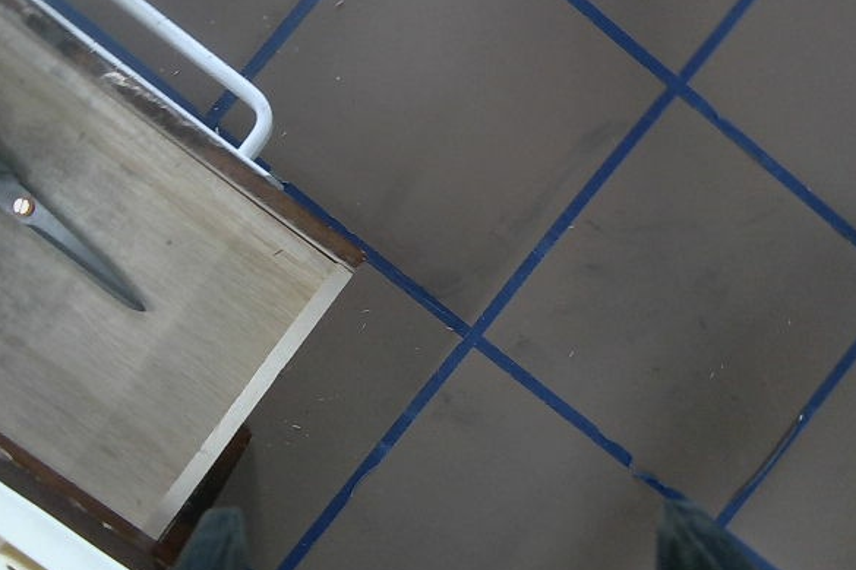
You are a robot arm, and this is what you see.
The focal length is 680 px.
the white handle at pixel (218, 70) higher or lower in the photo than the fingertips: higher
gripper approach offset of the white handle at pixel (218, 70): 7 inches
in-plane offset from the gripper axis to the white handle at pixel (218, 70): left: 4 inches, up: 6 inches
